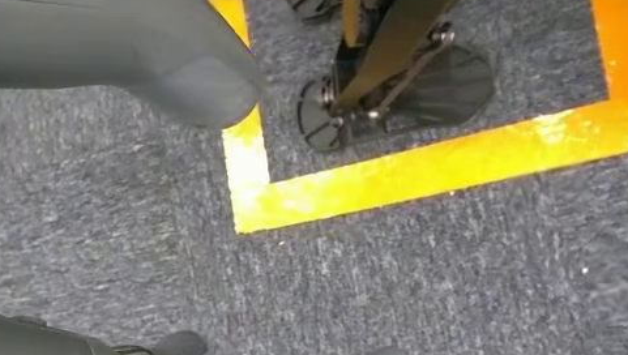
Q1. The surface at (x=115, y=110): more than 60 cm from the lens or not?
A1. Yes

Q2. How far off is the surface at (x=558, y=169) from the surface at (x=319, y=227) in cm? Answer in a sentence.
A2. The actual distance between the surface at (x=319, y=227) and the surface at (x=558, y=169) is close to 28.5 cm.

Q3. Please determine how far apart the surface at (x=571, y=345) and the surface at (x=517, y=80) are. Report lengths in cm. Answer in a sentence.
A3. Measured in 3D, the distance from the surface at (x=571, y=345) to the surface at (x=517, y=80) is 30.3 cm.

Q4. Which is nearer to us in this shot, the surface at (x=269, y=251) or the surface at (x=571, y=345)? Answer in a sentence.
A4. Checking the surface at (x=269, y=251) against the surface at (x=571, y=345), the one with less depth is the surface at (x=571, y=345).

